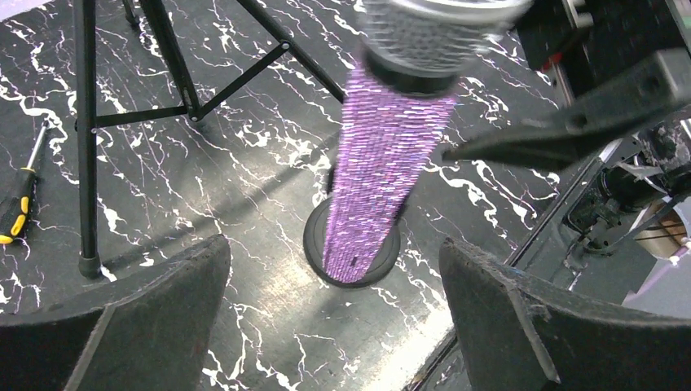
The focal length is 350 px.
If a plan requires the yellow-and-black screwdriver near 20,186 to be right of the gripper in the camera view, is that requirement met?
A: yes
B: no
B: no
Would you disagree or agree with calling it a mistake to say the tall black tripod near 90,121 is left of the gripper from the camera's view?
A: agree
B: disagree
B: disagree
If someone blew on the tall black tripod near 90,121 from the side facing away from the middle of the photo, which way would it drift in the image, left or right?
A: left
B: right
B: right
